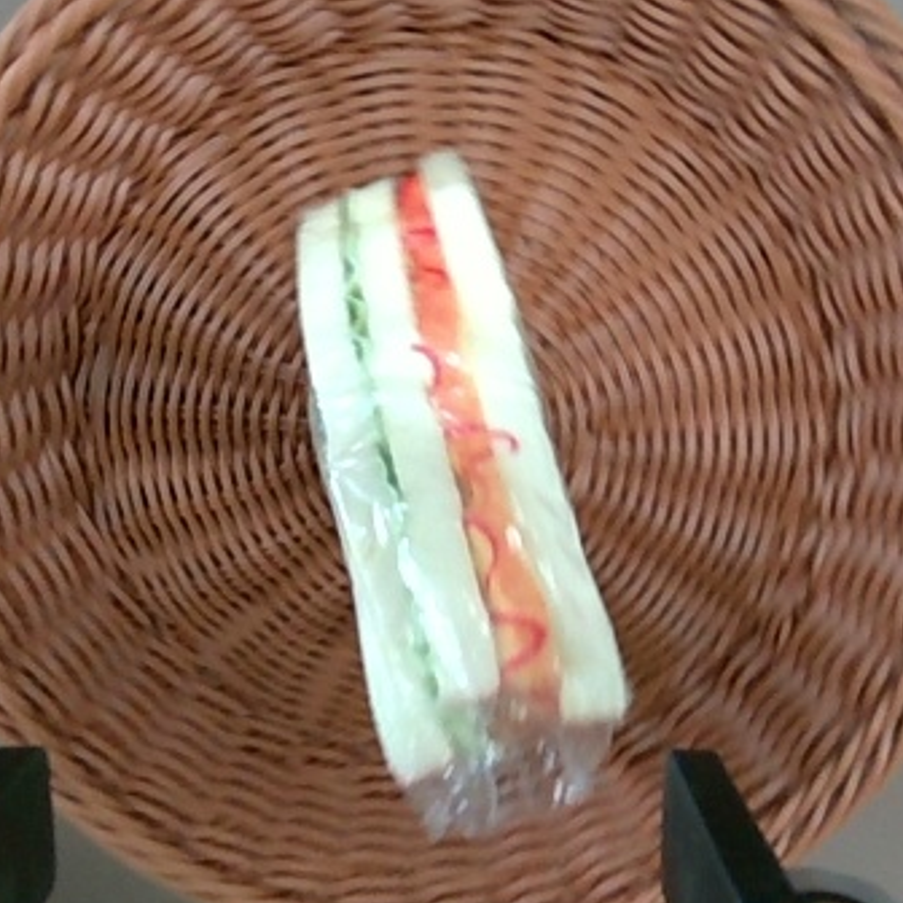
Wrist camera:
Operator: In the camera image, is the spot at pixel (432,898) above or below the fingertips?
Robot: below
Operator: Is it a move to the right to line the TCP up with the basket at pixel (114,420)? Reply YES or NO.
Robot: NO
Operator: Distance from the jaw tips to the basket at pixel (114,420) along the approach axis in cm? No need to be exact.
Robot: 15
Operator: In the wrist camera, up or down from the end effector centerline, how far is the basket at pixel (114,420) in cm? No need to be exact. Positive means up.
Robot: 3
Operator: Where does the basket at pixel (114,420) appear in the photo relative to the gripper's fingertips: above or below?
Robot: above
